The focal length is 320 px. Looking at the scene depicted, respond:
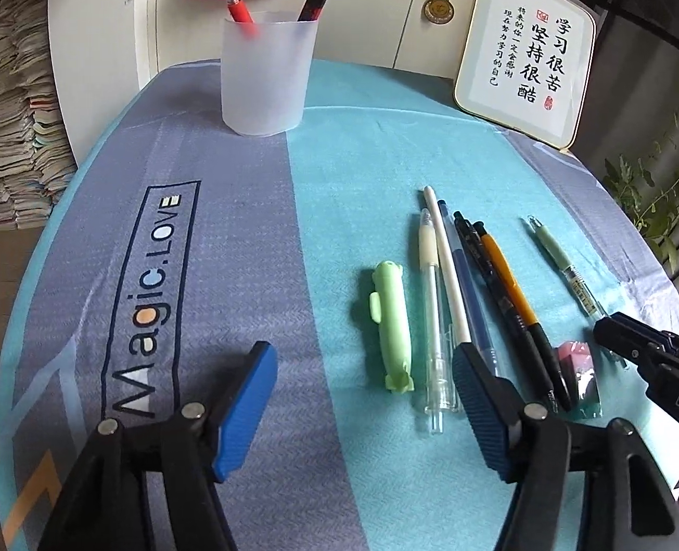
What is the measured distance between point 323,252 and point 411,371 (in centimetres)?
7.6

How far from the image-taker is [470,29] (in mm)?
283

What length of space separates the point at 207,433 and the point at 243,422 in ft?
0.046

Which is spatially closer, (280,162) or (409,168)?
(280,162)

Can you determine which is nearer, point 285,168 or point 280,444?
point 280,444

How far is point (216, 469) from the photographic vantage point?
0.194 feet

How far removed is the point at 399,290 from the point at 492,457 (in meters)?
0.092

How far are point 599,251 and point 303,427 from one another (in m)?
0.275

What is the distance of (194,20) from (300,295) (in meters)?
0.636

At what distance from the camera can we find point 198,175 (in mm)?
193

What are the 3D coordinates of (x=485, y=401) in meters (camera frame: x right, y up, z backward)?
(0.040, -0.036, -0.078)

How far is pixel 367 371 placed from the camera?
132 mm

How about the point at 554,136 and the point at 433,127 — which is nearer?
the point at 433,127

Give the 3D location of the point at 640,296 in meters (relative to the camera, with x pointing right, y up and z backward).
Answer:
(0.264, -0.022, -0.187)

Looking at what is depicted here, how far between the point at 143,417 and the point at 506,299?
186 millimetres

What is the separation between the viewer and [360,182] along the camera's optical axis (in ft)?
0.693

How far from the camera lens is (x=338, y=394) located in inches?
4.88

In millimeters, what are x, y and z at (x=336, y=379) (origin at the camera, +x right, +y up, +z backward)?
(-2, -43, -128)

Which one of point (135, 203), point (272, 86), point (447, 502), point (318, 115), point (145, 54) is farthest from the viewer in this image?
point (145, 54)

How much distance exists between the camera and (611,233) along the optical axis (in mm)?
241

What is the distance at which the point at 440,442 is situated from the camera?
11.6cm

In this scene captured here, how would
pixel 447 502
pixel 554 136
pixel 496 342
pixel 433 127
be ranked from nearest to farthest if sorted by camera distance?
pixel 447 502 < pixel 496 342 < pixel 433 127 < pixel 554 136

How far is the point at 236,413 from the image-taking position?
7.6cm
